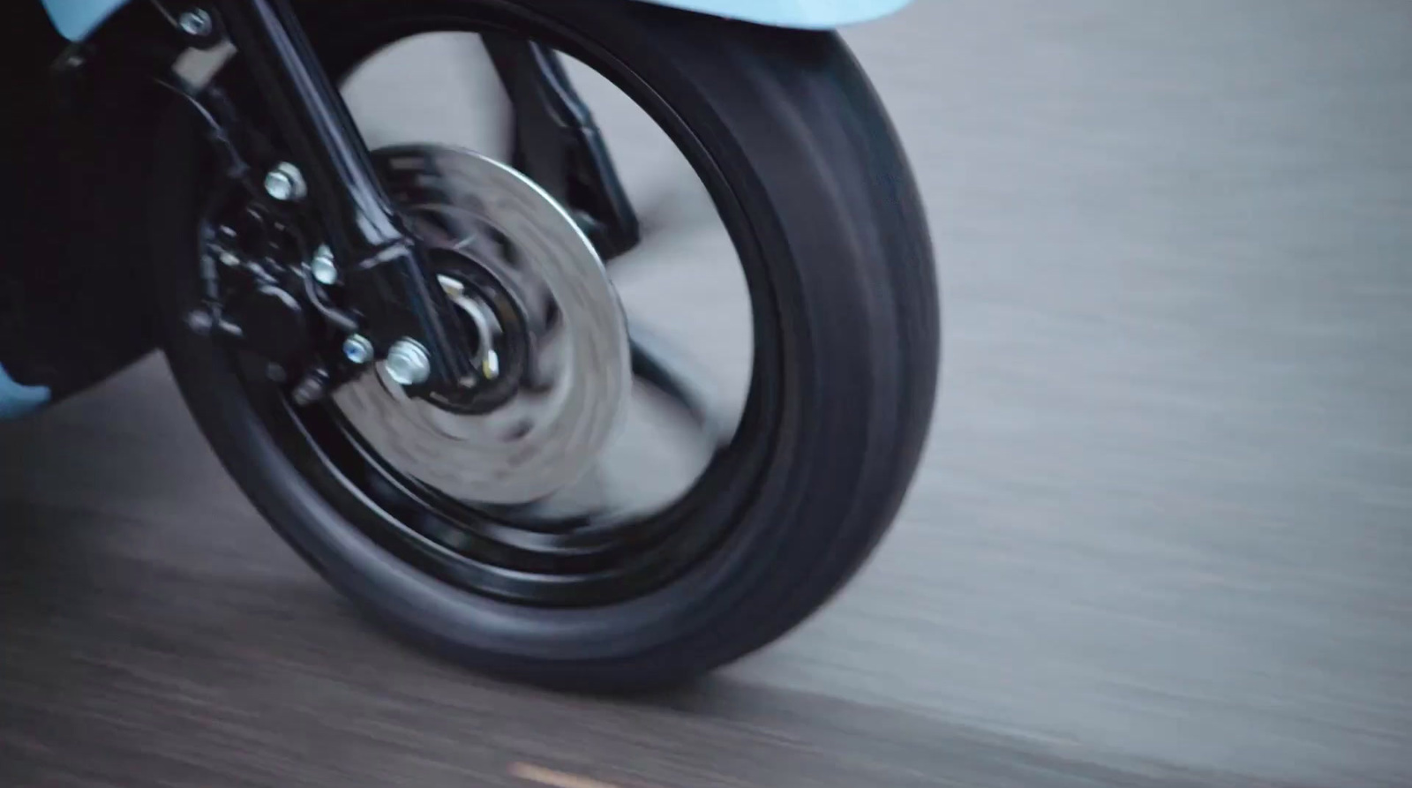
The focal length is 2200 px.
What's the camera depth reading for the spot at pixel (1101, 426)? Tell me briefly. 159 centimetres.
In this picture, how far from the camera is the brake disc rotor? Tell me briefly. Estimated at 133 centimetres.
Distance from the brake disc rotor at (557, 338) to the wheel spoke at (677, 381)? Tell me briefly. The distance is about 11 centimetres.
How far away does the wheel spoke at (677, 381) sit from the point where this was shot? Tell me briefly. The depth is 142 centimetres.
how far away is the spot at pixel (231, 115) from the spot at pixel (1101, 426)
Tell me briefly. My estimate is 67 centimetres.
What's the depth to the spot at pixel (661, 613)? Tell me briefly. Close to 133 centimetres.
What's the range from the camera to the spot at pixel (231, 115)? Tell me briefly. 128 centimetres or so.
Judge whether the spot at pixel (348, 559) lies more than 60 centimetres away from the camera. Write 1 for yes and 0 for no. 1
